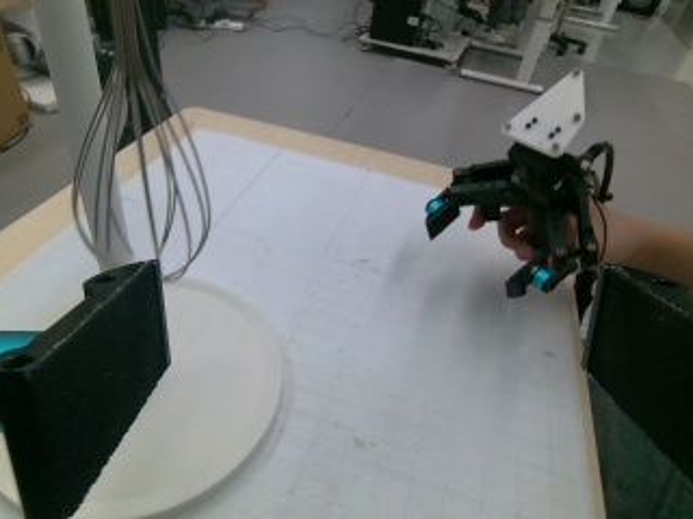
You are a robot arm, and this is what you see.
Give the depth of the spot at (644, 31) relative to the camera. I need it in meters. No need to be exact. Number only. 4.67
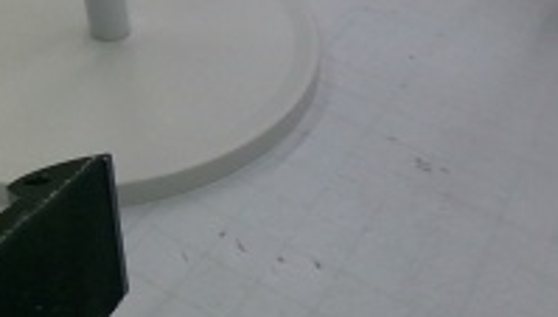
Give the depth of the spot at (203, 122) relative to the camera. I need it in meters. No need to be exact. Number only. 0.27
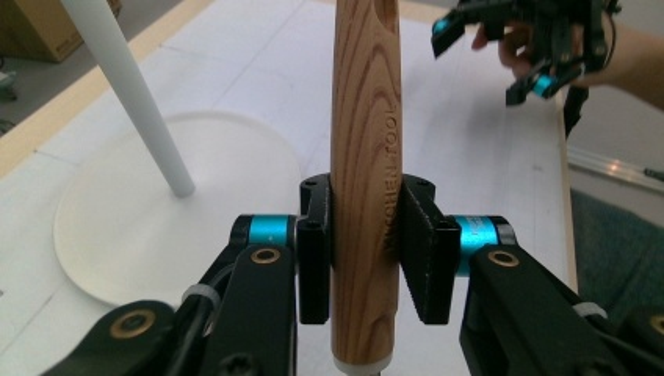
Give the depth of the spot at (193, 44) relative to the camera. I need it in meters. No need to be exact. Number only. 0.46
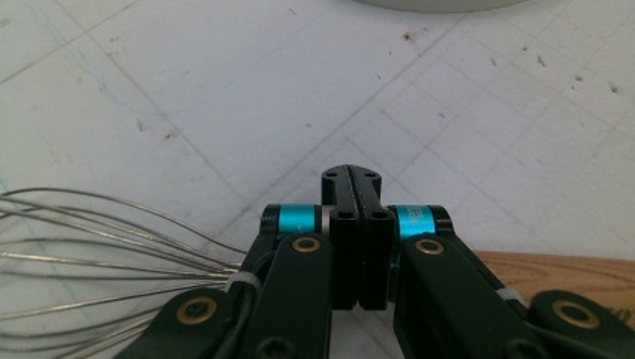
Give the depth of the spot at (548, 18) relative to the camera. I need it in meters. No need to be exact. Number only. 0.15
